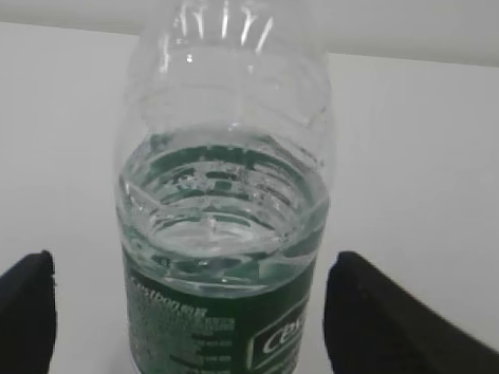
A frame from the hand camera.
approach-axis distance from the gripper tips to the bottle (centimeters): 19
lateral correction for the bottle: right
